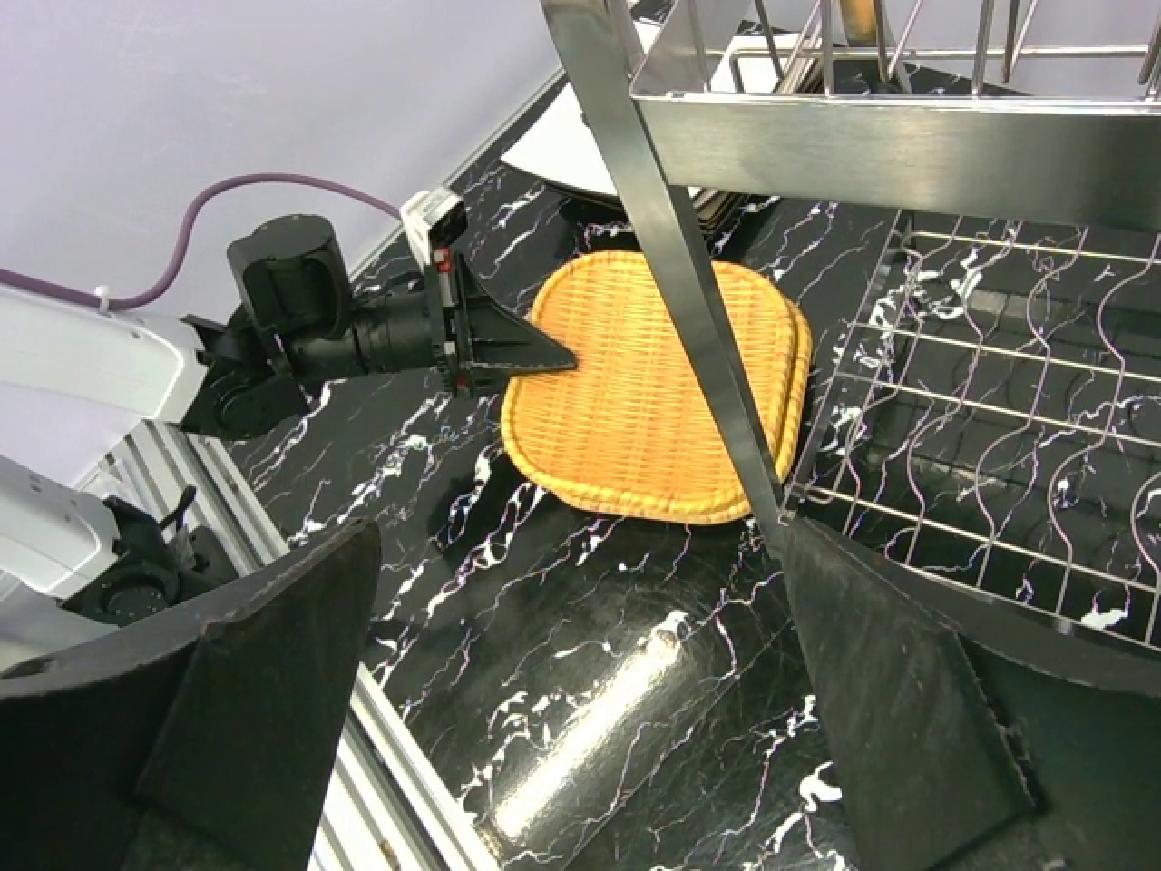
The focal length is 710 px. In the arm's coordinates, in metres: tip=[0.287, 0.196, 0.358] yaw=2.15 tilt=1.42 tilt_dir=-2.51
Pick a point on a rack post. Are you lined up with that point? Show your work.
Rack post: at (699, 293)
Where the gripper would land if lowered vertically: (783, 748)
Gap right in the image ≈ 0.022 m, ignoring height (the point only appears left of the landing spot because of the viewpoint)
Gap up in the image ≈ 0.114 m
Image right, in the arm's axes = (cos(yaw), sin(yaw)) = (cos(2.15), sin(2.15)) = (-0.547, 0.837)
Image up, in the arm's axes = (-sin(yaw), cos(yaw)) = (-0.837, -0.547)
Move = gap right × image right + gap up × image up = 0.022 × (-0.547, 0.837) + 0.114 × (-0.837, -0.547) = (-0.107, -0.044) m
New position = tip + move = (0.287, 0.196) + (-0.107, -0.044) = (0.180, 0.152) m
Distance to move = √((-0.107)² + (-0.044)²) = 0.116 m
Lined up (within 0.02 m)? 0.116 ≥ 0.02, so no
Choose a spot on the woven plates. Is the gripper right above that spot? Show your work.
Woven plates: at (635, 391)
Where the gripper would land if lowered vertically: (783, 748)
Gap right in the image ≈ -0.073 m
Gap up in the image ≈ 0.259 m
Image right, in the arm's axes = (cos(yaw), sin(yaw)) = (cos(2.15), sin(2.15)) = (-0.547, 0.837)
Image up, in the arm's axes = (-sin(yaw), cos(yaw)) = (-0.837, -0.547)
Move = gap right × image right + gap up × image up = -0.073 × (-0.547, 0.837) + 0.259 × (-0.837, -0.547) = (-0.177, -0.203) m
New position = tip + move = (0.287, 0.196) + (-0.177, -0.203) = (0.110, -0.007) m
Distance to move = √((-0.177)² + (-0.203)²) = 0.269 m
Lined up (within 0.02 m)? 0.269 ≥ 0.02, so no
